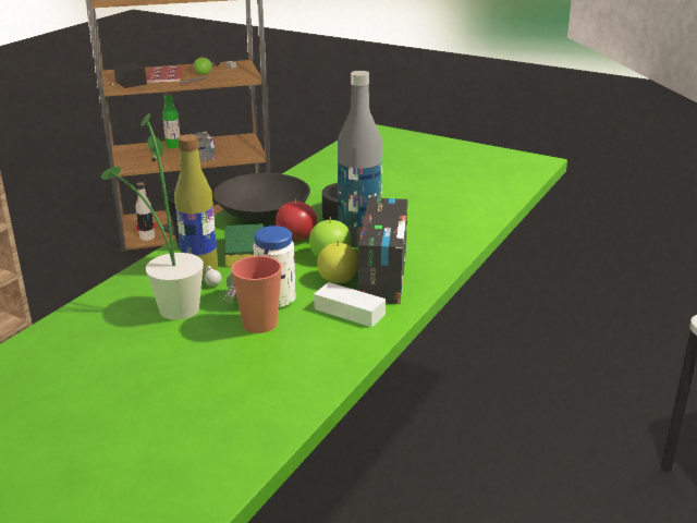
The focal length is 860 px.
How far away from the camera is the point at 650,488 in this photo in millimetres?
2209

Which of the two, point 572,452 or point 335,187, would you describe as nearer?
point 335,187

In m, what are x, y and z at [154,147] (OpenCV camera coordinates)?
(-0.292, -0.171, 1.295)

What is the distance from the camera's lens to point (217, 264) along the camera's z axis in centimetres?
144.6

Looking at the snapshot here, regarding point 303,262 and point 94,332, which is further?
point 303,262

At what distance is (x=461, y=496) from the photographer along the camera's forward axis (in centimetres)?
218.7

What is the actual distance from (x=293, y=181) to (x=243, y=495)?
0.83m

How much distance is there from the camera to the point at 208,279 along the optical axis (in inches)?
54.40

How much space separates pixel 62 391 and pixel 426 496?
4.135 feet

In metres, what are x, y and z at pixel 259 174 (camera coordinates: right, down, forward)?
(-0.175, -0.171, 1.706)

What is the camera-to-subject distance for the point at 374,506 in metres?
2.16

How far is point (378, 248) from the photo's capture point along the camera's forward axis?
4.279 feet

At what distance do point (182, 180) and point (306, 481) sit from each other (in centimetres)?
113.1

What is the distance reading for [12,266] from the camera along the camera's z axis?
8.257 ft

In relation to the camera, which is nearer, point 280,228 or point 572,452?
point 280,228

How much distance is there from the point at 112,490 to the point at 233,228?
0.63 m

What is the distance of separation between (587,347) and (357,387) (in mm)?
1787

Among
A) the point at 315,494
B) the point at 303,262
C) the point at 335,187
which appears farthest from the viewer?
the point at 315,494

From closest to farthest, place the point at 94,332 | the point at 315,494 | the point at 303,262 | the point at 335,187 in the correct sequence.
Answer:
the point at 94,332 < the point at 303,262 < the point at 335,187 < the point at 315,494

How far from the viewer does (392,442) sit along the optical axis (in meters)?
2.37

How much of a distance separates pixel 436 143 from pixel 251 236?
65.1 cm

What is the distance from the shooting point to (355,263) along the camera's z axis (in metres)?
1.38

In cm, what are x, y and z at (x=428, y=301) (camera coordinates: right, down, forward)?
(12.6, 6.2, 135.5)
